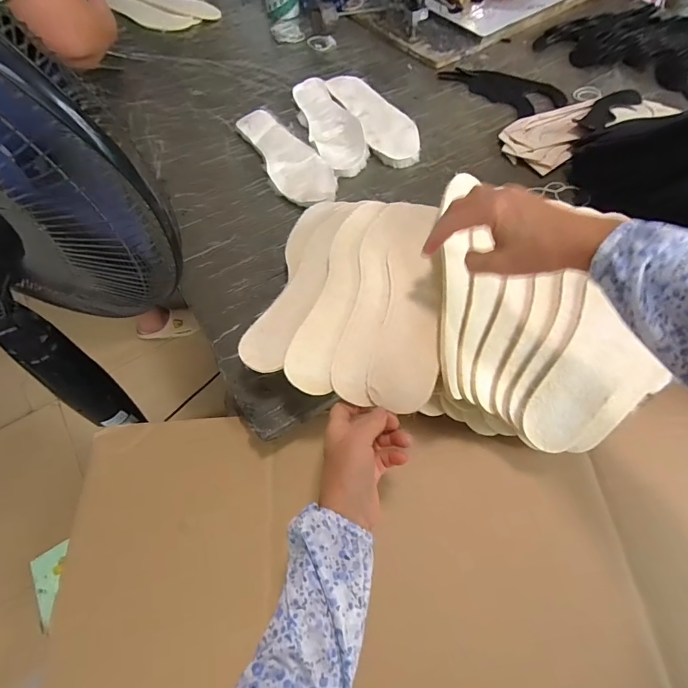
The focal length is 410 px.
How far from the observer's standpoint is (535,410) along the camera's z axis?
0.411 metres

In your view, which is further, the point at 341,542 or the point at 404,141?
the point at 404,141

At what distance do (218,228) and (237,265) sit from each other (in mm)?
84

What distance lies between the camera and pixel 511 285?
0.452 m

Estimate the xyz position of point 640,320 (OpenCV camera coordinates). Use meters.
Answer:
(0.204, -0.016, 0.280)

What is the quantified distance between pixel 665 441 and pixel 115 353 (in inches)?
54.01

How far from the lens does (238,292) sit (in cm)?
54.1

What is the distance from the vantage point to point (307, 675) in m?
0.251

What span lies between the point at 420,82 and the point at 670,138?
0.454 metres

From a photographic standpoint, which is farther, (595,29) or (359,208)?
(595,29)

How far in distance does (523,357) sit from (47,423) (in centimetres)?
159.1

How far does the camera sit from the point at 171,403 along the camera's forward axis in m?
1.400

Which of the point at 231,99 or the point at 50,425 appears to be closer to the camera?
the point at 231,99

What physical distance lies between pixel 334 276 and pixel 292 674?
1.142ft

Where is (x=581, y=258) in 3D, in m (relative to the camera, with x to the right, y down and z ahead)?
(0.176, -0.064, 0.301)

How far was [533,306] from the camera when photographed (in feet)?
1.456

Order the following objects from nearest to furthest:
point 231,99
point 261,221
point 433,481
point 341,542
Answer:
point 341,542, point 433,481, point 261,221, point 231,99

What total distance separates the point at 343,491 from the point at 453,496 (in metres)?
0.241

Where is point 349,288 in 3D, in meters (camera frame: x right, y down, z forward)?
(0.006, -0.061, 0.446)

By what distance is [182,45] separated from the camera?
2.990 ft

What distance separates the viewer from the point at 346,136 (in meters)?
0.689

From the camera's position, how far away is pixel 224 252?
1.914 ft

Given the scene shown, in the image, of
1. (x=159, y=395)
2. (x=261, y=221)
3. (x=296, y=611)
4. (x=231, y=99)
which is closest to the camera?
(x=296, y=611)
